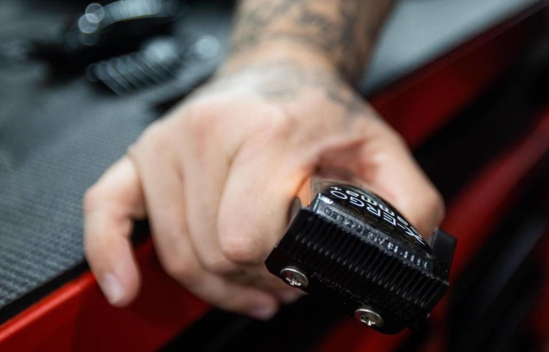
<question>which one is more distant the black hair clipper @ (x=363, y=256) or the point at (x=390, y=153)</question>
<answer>The point at (x=390, y=153) lies farther out.</answer>
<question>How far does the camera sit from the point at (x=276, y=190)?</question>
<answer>The depth is 9 inches.</answer>
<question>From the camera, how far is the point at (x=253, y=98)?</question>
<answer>Its depth is about 10 inches.</answer>
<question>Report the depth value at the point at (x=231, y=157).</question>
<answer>Roughly 9 inches.</answer>
